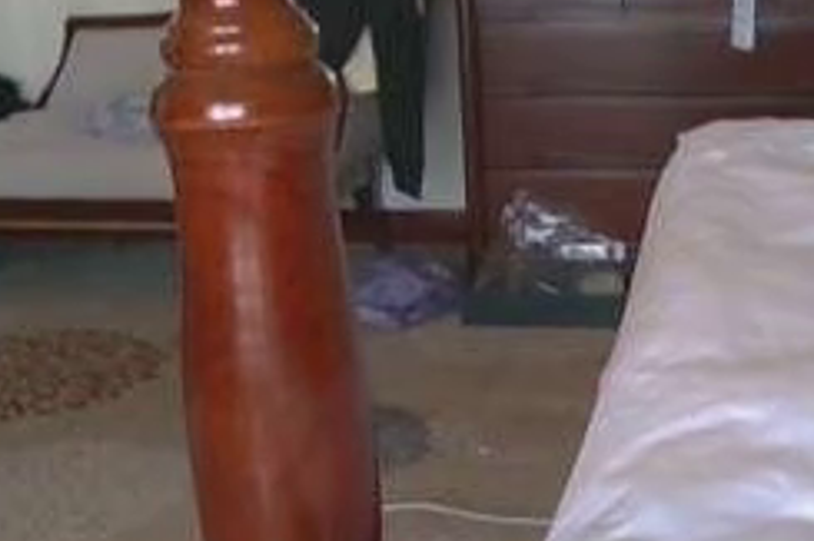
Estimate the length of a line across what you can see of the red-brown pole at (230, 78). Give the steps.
Physical size ≈ 7.4 cm
Edge pixels: (159, 86), (321, 68)
Apparent size = sqrt((321 - 159)^2 + (86 - 68)^2) = 163 px
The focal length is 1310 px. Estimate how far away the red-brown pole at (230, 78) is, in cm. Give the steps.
Depth = focal length * physical size / apparent size = 1310 * 7.4 / 163 = 59.5 cm
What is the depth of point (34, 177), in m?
3.05
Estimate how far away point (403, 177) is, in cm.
290.3
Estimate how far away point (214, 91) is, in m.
0.60
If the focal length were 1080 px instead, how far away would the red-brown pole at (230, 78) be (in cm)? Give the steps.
Depth = focal length * physical size / apparent size = 1080 * 7.4 / 163 = 49.0 cm
